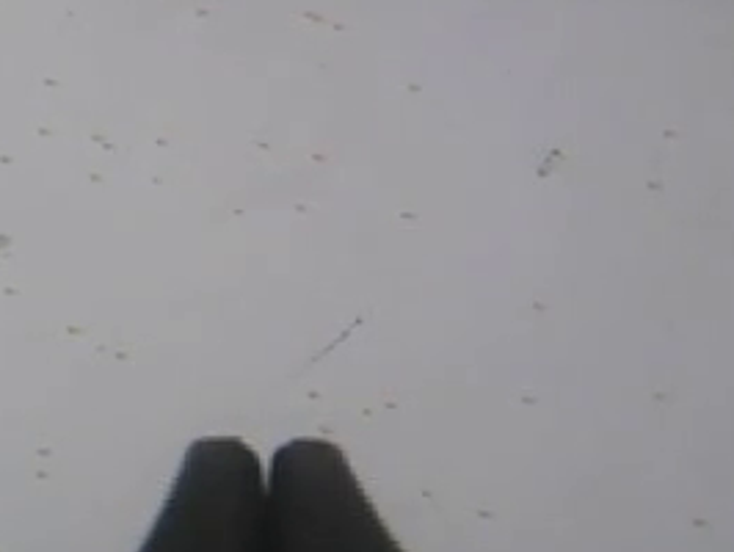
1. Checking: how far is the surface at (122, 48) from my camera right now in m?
The distance from the camera to the surface at (122, 48) comes out to 0.335 m.
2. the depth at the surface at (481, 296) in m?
From the viewpoint of this photo, the surface at (481, 296) is 0.319 m away.
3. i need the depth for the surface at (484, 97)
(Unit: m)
The estimated depth of the surface at (484, 97) from the camera is 0.330 m.
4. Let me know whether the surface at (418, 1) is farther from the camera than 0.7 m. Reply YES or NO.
NO
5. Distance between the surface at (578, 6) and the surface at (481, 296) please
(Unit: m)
A string stretched from the surface at (578, 6) to the surface at (481, 296) would measure 0.076 m.
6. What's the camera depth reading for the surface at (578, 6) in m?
The surface at (578, 6) lies at roughly 0.335 m from the camera.
